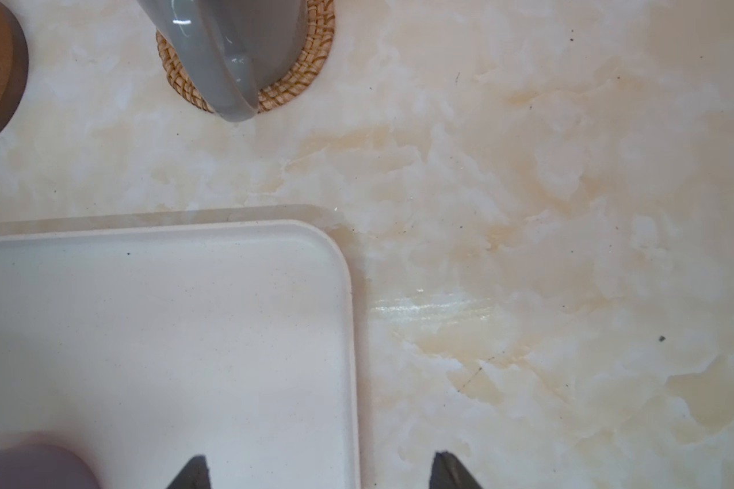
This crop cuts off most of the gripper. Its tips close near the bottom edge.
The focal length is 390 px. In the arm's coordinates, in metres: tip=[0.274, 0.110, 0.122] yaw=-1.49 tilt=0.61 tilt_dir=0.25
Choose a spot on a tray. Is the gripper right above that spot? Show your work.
Tray: at (181, 315)
Where the gripper would land: (339, 390)
Offset right in the image ≈ -0.086 m
Offset up in the image ≈ 0.036 m
Image right, in the arm's axes = (cos(yaw), sin(yaw)) = (cos(-1.49), sin(-1.49)) = (0.081, -0.997)
Image up, in the arm's axes = (-sin(yaw), cos(yaw)) = (0.997, 0.081)
Move = offset right × image right + offset up × image up = -0.086 × (0.081, -0.997) + 0.036 × (0.997, 0.081) = (0.029, 0.089) m
New position = tip + move = (0.274, 0.110) + (0.029, 0.089) = (0.303, 0.199) m
Distance to move = √(0.029² + 0.089²) = 0.094 m
Lined up (within 0.02 m)? 0.094 ≥ 0.02, so no
